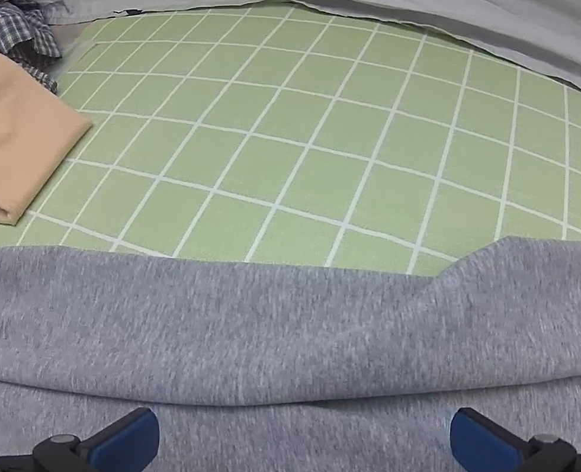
Prompt: Find the depth of point column 153, row 86. Reply in plain English.
Response: Roughly 0.321 m from the viewpoint.

Prompt: What is the direct line distance between point column 12, row 24 and point column 263, row 241? Reply in plain English.
Response: 0.297 m or so.

Prompt: i need the depth for point column 443, row 100
Reply in plain English.
Response: Roughly 0.287 m from the viewpoint.

Prompt: please estimate depth for point column 359, row 451
Reply in plain English.
Response: Point column 359, row 451 sits about 0.157 m away.

Prompt: Compute the depth of point column 12, row 24 in camera coordinates. Reply in plain English.
Response: Its depth is about 0.312 m.

